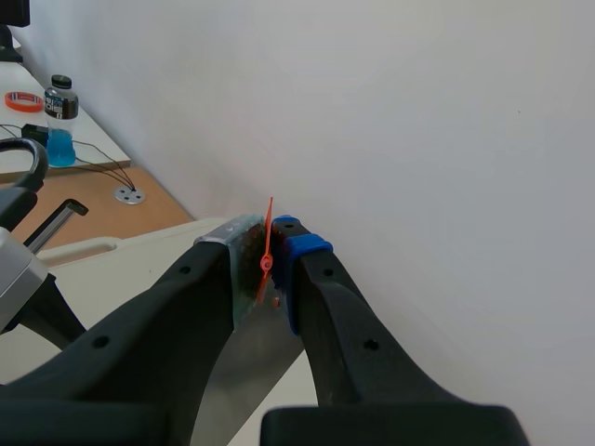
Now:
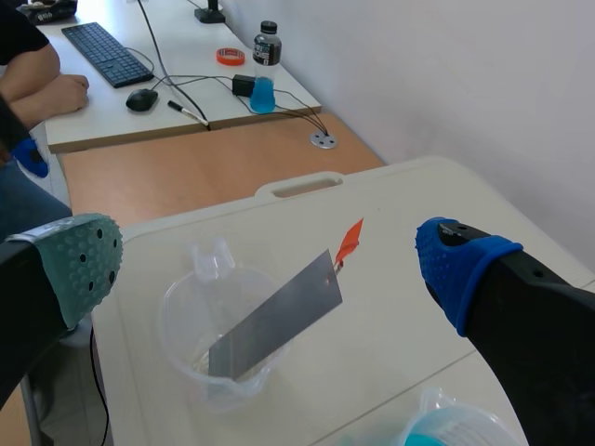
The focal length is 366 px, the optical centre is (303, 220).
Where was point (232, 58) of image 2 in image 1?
[27, 103]
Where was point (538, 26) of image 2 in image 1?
[293, 114]
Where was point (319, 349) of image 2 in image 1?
hidden
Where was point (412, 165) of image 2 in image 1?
[192, 227]
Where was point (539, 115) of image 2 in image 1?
[302, 182]
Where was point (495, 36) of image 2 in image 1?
[267, 117]
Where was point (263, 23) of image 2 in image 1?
[54, 77]
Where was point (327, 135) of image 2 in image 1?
[134, 190]
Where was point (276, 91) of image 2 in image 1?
[78, 143]
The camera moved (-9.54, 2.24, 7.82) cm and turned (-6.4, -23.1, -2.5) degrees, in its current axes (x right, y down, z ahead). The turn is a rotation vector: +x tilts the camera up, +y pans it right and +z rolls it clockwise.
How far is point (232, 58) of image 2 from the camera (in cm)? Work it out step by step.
Same point in image 1: (27, 103)
Lens distortion: too large to triangulate
Depth by eye ≈ 112.9 cm
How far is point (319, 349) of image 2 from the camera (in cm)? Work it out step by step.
Same point in image 1: hidden, so can't triangulate
Depth by eye ≈ 33.3 cm
